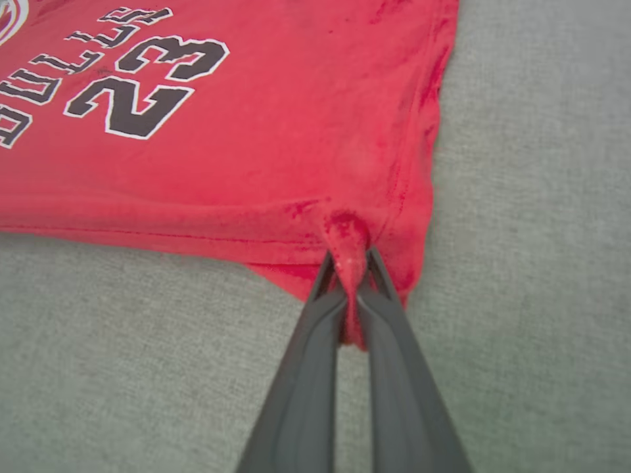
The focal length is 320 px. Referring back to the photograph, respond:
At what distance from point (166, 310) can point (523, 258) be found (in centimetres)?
16.0

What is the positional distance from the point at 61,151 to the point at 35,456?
0.521ft

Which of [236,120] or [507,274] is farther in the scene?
[236,120]

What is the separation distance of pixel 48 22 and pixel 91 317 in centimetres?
29.9

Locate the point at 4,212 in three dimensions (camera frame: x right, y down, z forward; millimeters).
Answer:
(-163, -13, 178)

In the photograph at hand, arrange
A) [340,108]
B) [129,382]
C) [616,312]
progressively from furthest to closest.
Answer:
1. [340,108]
2. [129,382]
3. [616,312]

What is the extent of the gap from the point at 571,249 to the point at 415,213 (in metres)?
0.070

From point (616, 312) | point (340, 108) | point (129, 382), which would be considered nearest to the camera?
point (616, 312)

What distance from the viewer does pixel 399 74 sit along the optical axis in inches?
7.18

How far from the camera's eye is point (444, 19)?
0.198 metres

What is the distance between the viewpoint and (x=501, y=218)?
0.138m

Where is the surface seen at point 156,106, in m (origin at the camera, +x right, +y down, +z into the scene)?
(-0.097, -0.080, 0.204)

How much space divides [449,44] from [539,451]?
0.212 m

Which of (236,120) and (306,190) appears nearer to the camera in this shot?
(306,190)

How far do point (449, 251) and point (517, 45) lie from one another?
6.21 inches

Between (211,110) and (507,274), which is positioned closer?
(507,274)

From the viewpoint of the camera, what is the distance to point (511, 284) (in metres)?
0.126

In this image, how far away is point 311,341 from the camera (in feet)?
0.226

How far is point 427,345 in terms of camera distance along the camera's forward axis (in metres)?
0.124

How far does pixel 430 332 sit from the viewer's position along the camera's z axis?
0.411ft

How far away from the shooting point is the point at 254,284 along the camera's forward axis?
0.148m

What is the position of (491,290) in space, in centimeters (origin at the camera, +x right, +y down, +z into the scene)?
(7.3, 2.3, 12.7)

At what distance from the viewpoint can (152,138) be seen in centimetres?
19.2
